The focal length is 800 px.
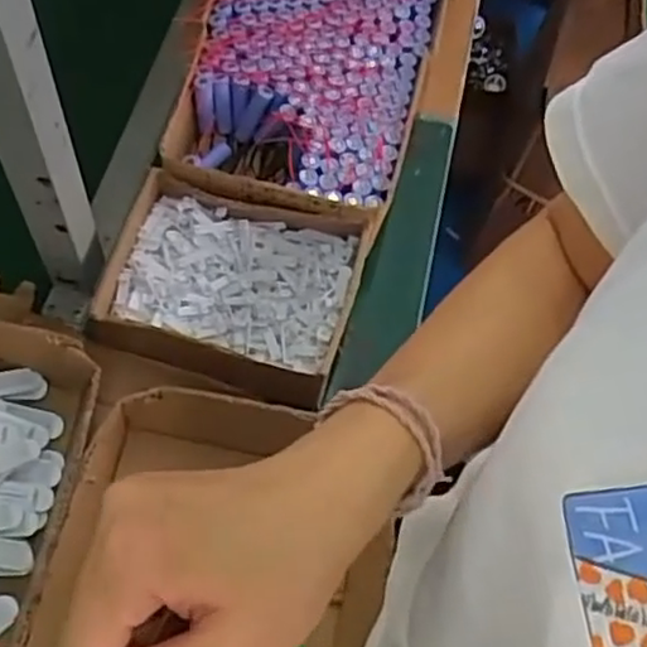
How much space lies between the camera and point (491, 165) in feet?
6.365

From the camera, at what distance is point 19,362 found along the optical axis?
0.632 metres

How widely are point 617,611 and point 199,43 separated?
0.696 m

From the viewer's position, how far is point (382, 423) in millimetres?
313

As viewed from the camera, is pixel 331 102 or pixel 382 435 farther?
pixel 331 102

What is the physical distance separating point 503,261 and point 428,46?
1.663 feet

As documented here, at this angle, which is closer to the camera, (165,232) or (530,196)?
(165,232)

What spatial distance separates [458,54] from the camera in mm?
1047

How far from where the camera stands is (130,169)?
2.746ft

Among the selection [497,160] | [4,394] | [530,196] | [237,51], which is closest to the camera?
[4,394]

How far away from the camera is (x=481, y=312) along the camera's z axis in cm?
37.7

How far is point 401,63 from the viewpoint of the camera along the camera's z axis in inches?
32.33

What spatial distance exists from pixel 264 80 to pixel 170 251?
0.204 m

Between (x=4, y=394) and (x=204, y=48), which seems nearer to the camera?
(x=4, y=394)

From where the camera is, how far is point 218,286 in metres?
0.737

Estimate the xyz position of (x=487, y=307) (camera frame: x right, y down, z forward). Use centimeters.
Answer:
(7.4, -0.8, 37.9)

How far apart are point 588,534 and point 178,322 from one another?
50.7cm

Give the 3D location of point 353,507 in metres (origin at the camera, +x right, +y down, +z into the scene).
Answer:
(0.010, 0.064, 0.289)

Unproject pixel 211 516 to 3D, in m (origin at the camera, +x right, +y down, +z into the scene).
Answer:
(-0.038, 0.065, 0.272)

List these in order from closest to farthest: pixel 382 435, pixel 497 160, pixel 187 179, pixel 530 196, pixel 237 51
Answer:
pixel 382 435 → pixel 187 179 → pixel 237 51 → pixel 530 196 → pixel 497 160

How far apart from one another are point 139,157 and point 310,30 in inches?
8.84

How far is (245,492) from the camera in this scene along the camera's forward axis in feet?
0.935

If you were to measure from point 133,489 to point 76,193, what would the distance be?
39.8 centimetres
